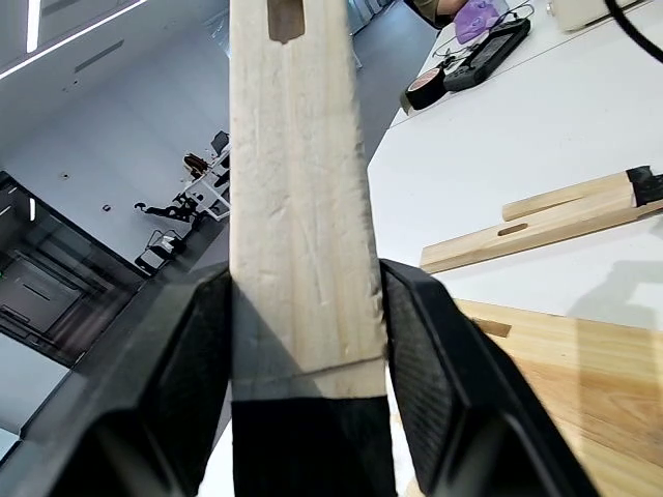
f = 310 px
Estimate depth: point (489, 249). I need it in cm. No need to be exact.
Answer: About 31 cm
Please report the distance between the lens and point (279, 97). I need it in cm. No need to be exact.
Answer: About 9 cm
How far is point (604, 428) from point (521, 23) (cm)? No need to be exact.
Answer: About 80 cm
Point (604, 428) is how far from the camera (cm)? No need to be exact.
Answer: About 18 cm
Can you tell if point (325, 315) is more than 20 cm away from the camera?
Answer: No
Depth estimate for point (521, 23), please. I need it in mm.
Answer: About 651 mm
